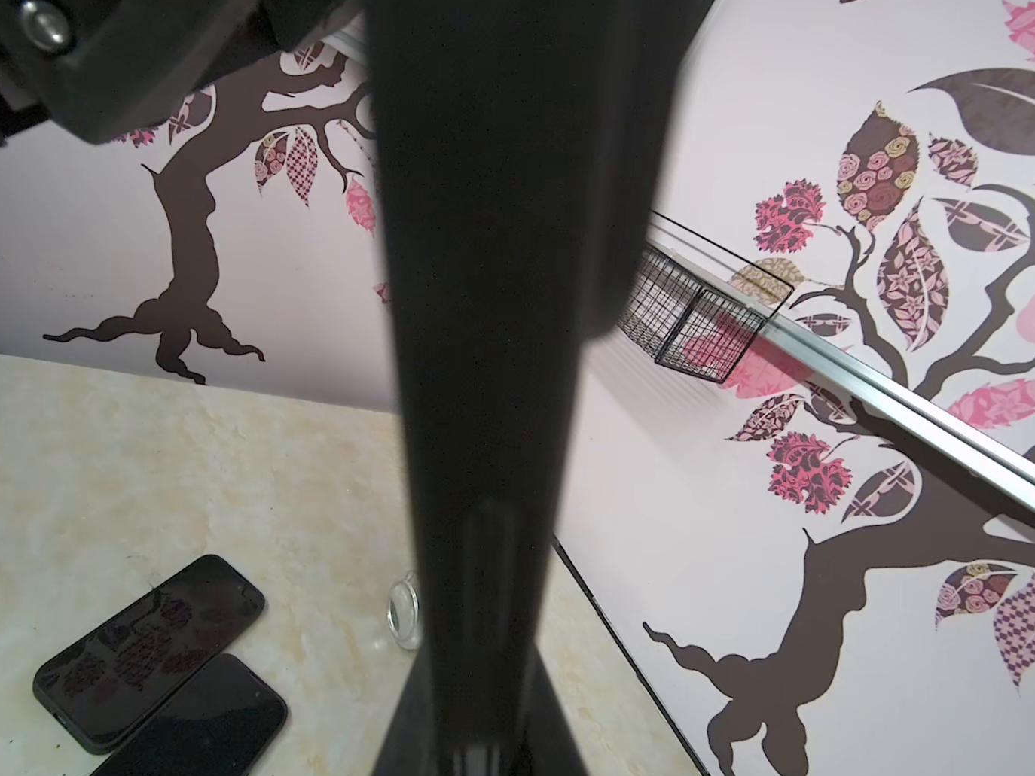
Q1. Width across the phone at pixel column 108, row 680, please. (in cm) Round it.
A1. Around 7 centimeters, I'd say.

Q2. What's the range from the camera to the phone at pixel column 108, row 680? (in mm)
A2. It's 350 millimeters away.

